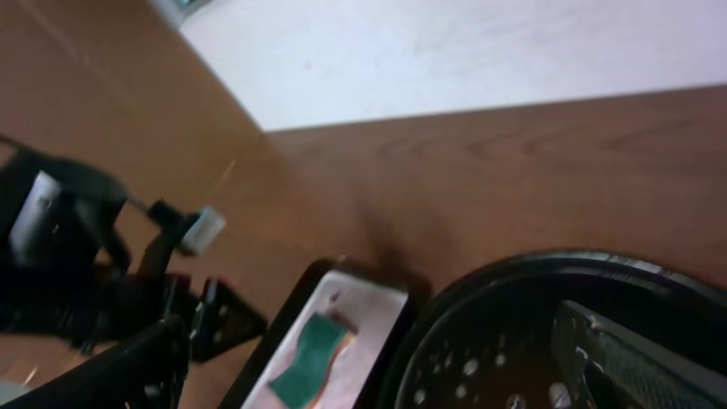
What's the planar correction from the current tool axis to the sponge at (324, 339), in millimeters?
48 mm to the left, 286 mm down
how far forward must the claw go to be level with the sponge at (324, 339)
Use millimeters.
287 mm
